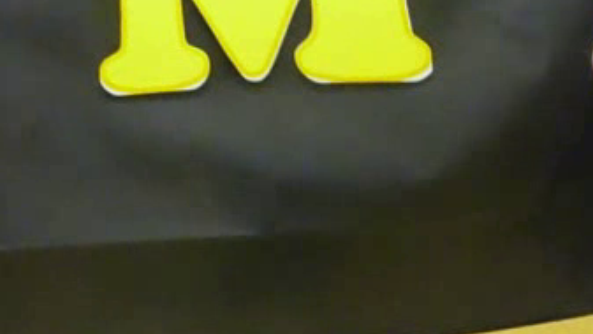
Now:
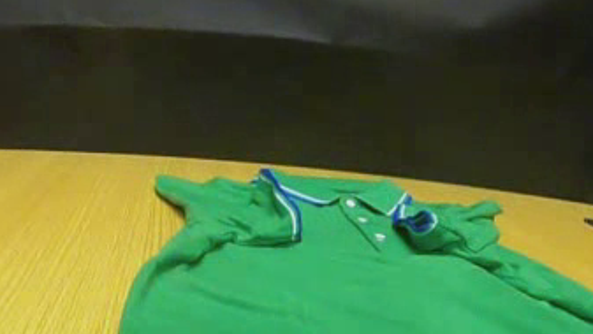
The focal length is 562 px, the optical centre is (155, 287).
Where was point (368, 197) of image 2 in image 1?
out of view
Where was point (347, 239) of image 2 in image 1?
out of view
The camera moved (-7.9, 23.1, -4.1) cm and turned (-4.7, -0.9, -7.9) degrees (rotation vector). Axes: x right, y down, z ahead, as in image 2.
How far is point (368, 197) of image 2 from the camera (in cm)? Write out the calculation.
Match in image 1: out of view, so can't triangulate
Depth ≈ 49.7 cm
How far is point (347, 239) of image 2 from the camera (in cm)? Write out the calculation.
Match in image 1: out of view, so can't triangulate
Depth ≈ 41.2 cm
